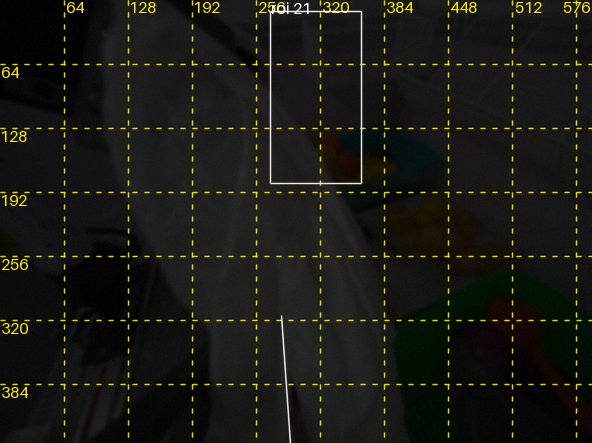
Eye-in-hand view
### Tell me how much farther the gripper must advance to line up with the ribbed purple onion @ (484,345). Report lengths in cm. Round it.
Around 17cm forward.

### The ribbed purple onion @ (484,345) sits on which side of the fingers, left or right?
From what I can see, right.

